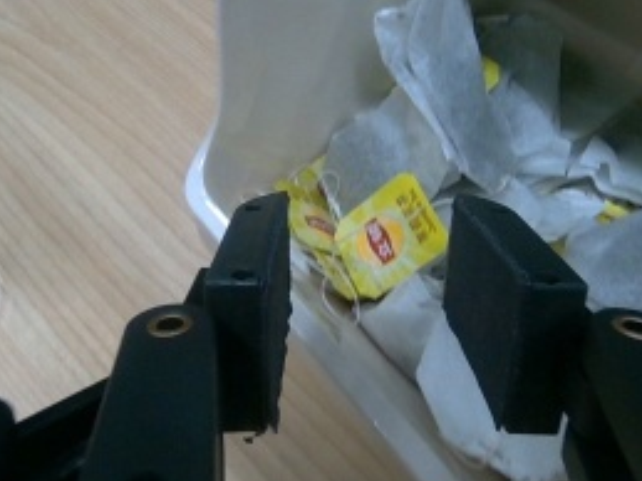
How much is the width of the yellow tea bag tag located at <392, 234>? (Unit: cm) It's about 3.0 cm across.
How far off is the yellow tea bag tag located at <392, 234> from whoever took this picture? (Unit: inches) Roughly 6.1 in from the viewpoint.
